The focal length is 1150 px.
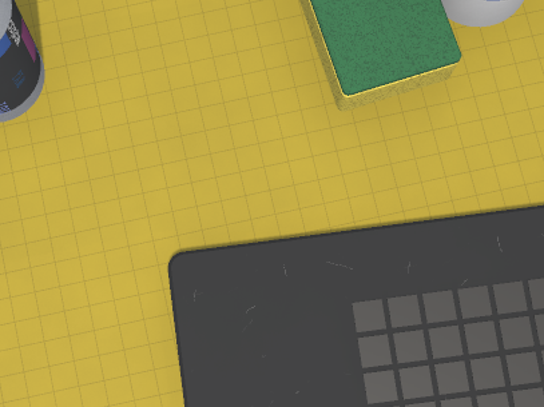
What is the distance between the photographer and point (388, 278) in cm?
62.4

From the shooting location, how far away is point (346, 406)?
60.9cm

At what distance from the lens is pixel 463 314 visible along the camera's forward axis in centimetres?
62.0

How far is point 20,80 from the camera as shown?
607mm

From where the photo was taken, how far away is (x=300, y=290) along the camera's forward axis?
621mm

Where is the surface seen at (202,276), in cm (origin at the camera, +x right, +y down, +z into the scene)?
(-3.8, 4.0, 62.0)

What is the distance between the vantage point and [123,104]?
2.136 feet

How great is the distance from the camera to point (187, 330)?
2.014 feet

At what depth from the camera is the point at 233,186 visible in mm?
644

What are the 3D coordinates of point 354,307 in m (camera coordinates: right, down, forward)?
(0.044, 0.056, 0.619)

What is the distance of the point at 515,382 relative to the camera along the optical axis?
0.614 m
